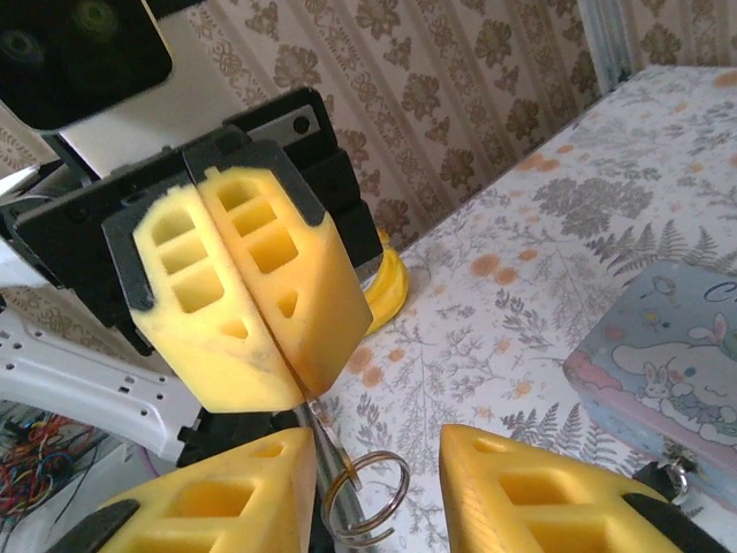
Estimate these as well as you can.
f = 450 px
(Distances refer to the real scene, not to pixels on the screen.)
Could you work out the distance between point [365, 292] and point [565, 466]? 21.8 inches
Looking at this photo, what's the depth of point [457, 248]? 25.1 inches
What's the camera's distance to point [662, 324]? 12.6 inches
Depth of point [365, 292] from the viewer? 24.6 inches
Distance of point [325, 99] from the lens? 25.6 inches
